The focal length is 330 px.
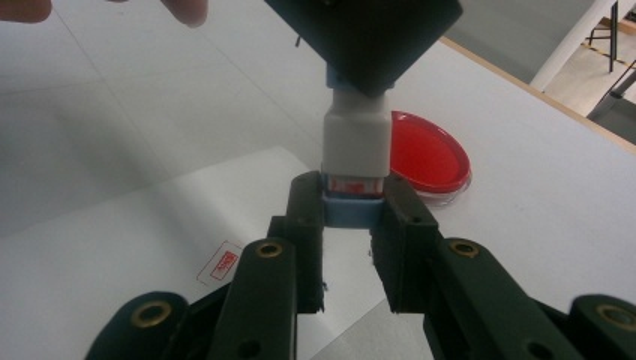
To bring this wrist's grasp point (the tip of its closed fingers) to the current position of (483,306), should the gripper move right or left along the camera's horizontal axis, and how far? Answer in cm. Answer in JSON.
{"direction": "right", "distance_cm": 1.8}

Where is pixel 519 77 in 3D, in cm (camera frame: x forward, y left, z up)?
(144.7, -90.9, 46.3)

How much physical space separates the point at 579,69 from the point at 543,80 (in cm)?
149.4

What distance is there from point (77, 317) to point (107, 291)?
0.011 meters

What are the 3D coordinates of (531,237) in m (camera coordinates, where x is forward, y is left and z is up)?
(0.199, -0.133, -0.035)

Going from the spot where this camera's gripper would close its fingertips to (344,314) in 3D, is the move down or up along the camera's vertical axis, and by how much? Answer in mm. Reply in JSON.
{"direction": "down", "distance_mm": 48}

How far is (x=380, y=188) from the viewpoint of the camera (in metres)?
0.090

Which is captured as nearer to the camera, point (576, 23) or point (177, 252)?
point (177, 252)

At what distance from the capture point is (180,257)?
13.6 cm

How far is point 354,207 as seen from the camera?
3.52 inches

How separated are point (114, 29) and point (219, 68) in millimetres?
87

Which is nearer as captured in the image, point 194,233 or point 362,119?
point 362,119

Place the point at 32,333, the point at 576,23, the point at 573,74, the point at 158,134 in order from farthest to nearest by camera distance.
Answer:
the point at 573,74 → the point at 576,23 → the point at 158,134 → the point at 32,333

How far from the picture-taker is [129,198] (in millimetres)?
149

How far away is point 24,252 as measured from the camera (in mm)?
122

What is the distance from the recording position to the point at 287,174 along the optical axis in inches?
7.28

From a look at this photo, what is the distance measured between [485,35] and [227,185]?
1663 mm

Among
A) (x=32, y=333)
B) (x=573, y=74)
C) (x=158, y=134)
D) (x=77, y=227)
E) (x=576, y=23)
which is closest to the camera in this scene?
(x=32, y=333)

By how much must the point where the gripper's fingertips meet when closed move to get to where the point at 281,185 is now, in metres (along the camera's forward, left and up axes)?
(0.065, 0.028, 0.006)

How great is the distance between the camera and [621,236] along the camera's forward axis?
22.3 centimetres

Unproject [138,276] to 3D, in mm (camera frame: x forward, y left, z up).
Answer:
(127, 70, -38)

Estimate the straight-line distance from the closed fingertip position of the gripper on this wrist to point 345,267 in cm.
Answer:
5.2

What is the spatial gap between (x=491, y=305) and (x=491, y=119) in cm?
28.7

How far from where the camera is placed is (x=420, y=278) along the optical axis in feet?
0.247

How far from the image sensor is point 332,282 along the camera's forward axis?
0.146m

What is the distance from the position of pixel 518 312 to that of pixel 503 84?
1.263ft

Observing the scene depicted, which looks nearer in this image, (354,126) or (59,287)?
(354,126)
